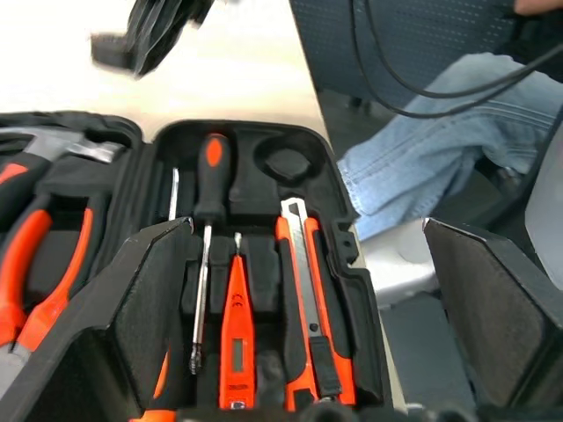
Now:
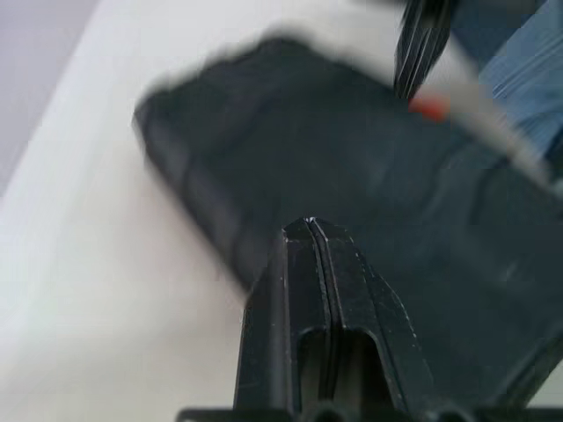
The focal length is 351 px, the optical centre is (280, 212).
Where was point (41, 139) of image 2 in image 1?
out of view
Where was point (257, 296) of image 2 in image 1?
on the gripper
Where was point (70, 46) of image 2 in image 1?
out of view
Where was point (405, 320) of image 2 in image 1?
on the gripper
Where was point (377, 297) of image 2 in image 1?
on the gripper
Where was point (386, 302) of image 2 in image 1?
on the gripper
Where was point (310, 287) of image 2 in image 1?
on the gripper
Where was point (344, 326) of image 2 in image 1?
on the gripper
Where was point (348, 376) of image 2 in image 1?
on the gripper
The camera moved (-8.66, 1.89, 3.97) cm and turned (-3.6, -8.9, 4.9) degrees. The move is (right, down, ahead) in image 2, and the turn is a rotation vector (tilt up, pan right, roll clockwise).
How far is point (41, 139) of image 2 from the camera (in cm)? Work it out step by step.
Match in image 1: out of view, so can't triangulate
Depth ≈ 25.8 cm
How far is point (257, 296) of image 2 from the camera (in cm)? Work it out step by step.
Match in image 1: it moves with the camera, so can't triangulate
Depth ≈ 6.6 cm
